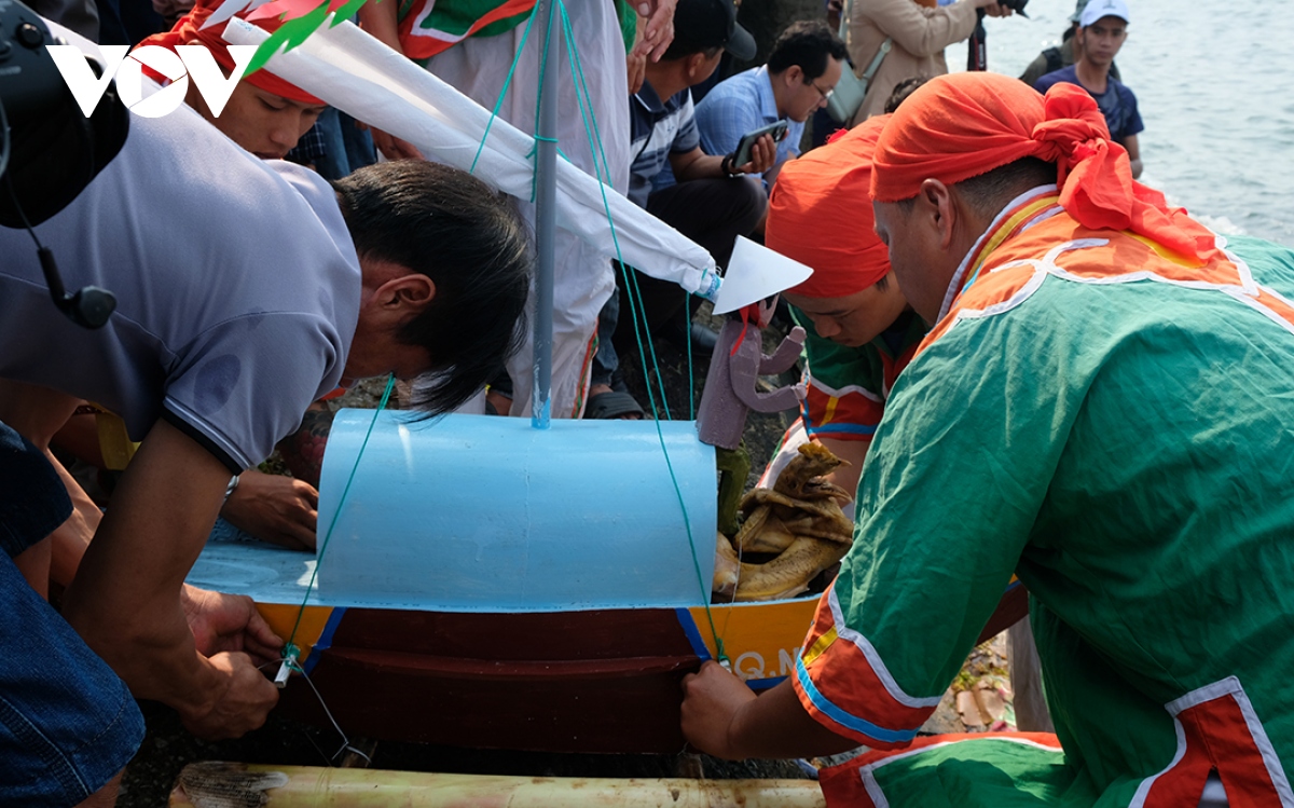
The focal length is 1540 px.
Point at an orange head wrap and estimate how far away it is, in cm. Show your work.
Position in the image: (1015, 133)
Endpoints: (895, 114), (1211, 233)
Span in pixels = √((1211 - 895)² + (233 - 114)²) = 338 px
Actual span ≈ 32.4 cm
Depth = focal length × actual span / span in pixels = 1540 × 32.4 / 338 = 147.6 cm
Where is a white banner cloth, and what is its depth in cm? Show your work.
Position in the image: (460, 136)
Endpoints: (232, 19), (710, 276)
Span in pixels = √((710 - 232)² + (276 - 19)²) = 543 px
Actual span ≈ 62.8 cm
Depth = focal length × actual span / span in pixels = 1540 × 62.8 / 543 = 178.1 cm
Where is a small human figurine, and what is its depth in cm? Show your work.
Position in the image: (743, 396)
Endpoints: (719, 529), (766, 298)
Span in pixels = √((766 - 719)² + (529 - 298)²) = 236 px
Actual span ≈ 27.8 cm
Depth = focal length × actual span / span in pixels = 1540 × 27.8 / 236 = 181.4 cm
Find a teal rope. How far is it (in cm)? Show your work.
Position in the image: (338, 512)
Endpoints: (284, 655), (393, 373)
Span in pixels = √((393 - 284)² + (655 - 373)²) = 302 px
Actual span ≈ 33.9 cm
Depth = focal length × actual span / span in pixels = 1540 × 33.9 / 302 = 172.9 cm
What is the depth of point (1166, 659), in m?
1.32
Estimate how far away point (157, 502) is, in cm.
133.7
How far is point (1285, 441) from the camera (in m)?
1.28
